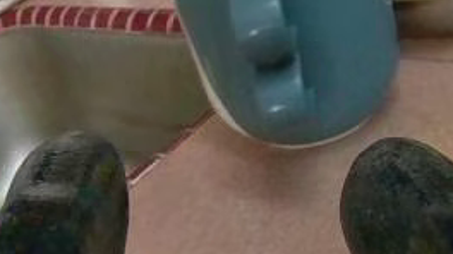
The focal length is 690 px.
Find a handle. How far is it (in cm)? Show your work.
Location: (266, 38)
Edges: (239, 47), (295, 32)
Size in pixels = sqrt((295 - 239)^2 + (47 - 32)^2) = 58 px
True size ≈ 1.8 cm
Distance from the camera = focal length * true size / size in pixels = 690 * 1.8 / 58 = 21.4 cm
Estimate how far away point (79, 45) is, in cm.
53.1
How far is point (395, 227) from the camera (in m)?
0.089
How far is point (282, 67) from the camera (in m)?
0.217
